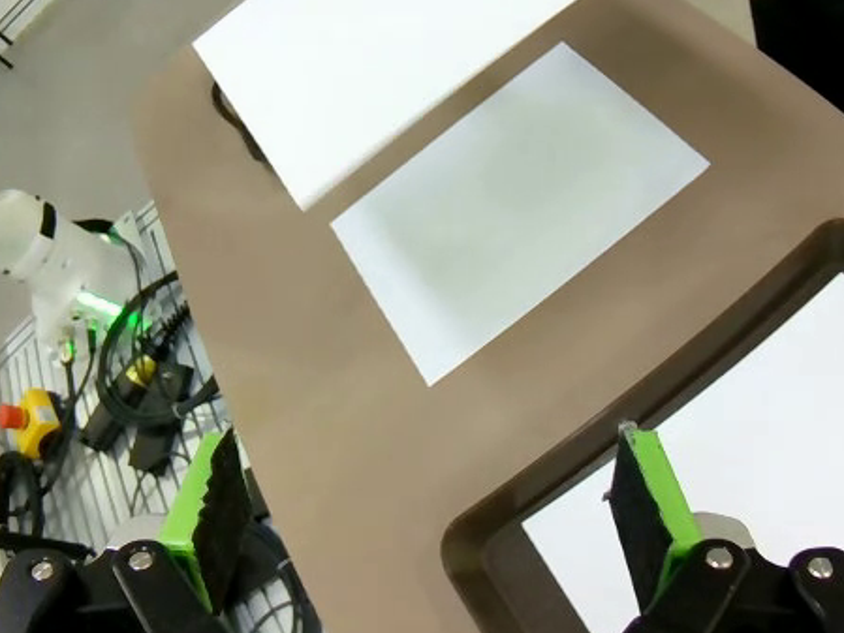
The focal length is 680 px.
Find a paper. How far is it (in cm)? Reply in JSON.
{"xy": [508, 205], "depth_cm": 59.0}
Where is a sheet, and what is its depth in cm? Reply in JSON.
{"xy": [829, 442], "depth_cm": 38.8}
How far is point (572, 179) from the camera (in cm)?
57.4
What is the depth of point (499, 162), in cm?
61.5
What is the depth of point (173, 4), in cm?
288.5
